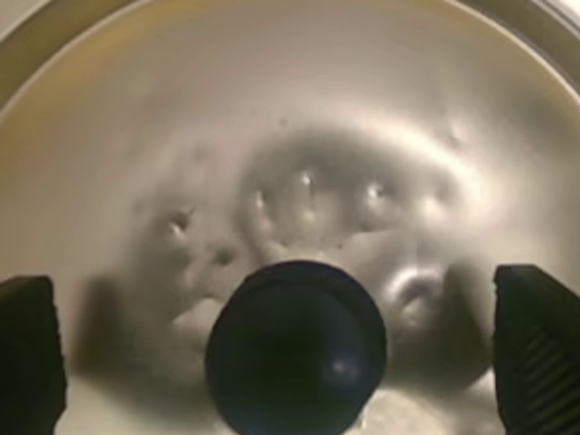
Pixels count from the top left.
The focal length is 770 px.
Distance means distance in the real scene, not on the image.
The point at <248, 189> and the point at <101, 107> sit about 3.1 cm from each other.
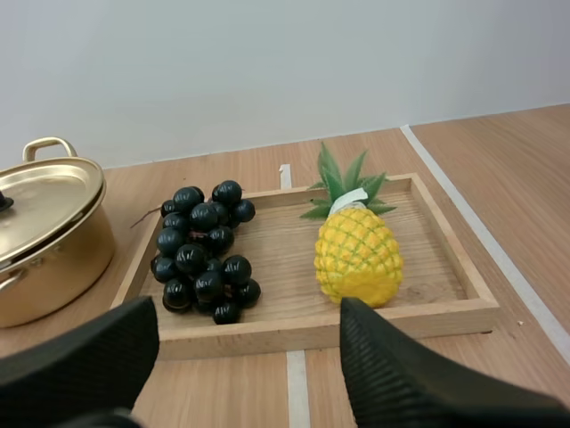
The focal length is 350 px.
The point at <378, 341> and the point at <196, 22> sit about 40.9 cm from each other.
